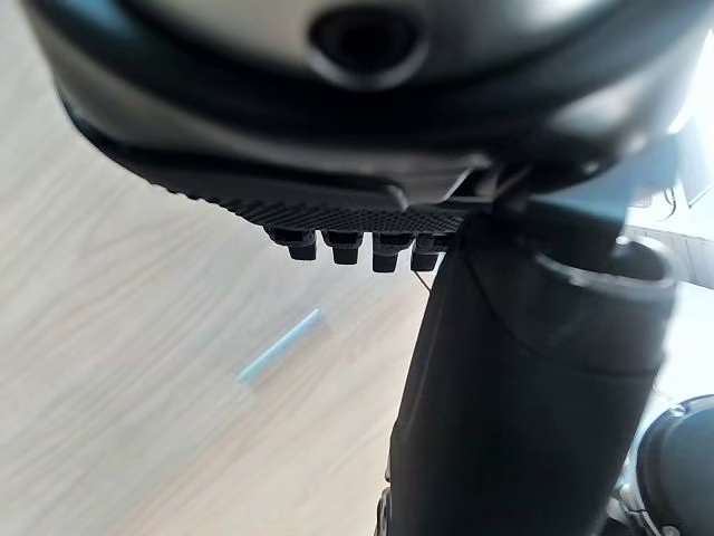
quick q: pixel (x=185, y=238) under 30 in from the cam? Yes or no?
Yes.

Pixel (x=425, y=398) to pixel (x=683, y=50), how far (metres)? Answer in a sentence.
As the crow flies, pixel (x=425, y=398) to pixel (x=683, y=50) is 0.064 m.

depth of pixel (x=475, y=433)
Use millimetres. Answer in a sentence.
Pixel (x=475, y=433) is at a depth of 57 mm.

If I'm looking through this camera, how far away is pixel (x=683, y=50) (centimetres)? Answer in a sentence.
Along the camera's viewing axis, pixel (x=683, y=50) is 3.8 cm out.

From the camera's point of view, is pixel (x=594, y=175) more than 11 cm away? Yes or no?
No.

